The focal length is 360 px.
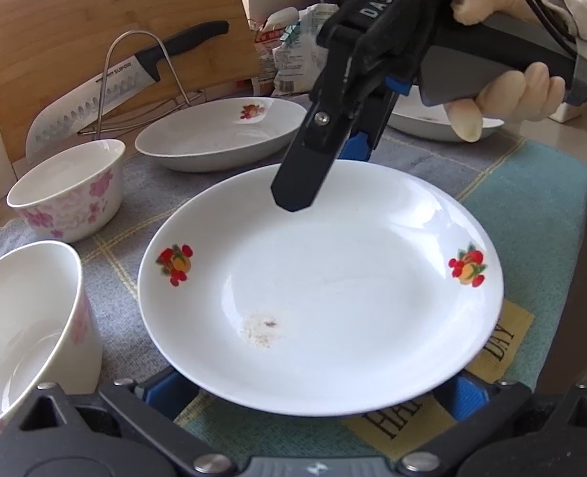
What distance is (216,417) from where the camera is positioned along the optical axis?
137 millimetres

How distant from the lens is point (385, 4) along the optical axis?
11.2 cm

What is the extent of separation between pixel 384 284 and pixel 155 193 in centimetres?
22.3

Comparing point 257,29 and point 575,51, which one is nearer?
point 575,51

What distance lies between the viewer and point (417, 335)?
151mm

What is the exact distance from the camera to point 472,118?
169 mm

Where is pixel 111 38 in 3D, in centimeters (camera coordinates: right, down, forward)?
(-22.9, -25.4, 35.0)

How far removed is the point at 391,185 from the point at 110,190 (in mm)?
205

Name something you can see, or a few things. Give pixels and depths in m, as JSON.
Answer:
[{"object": "checked cloth", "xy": [526, 202], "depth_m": 0.267}, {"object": "bamboo board", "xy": [120, 16], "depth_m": 0.350}, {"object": "knife", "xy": [92, 96], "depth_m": 0.347}]

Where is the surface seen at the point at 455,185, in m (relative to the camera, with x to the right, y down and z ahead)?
(0.141, -0.049, 0.289)

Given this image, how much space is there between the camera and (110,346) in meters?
0.172

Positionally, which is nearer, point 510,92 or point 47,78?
point 510,92

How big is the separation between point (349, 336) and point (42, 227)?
235mm

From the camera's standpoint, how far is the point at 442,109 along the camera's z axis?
45.4 cm

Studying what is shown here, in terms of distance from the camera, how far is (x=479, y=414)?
0.070 metres

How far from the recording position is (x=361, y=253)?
0.648 feet

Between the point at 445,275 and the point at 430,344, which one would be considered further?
the point at 445,275

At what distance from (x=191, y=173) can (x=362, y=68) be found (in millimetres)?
244
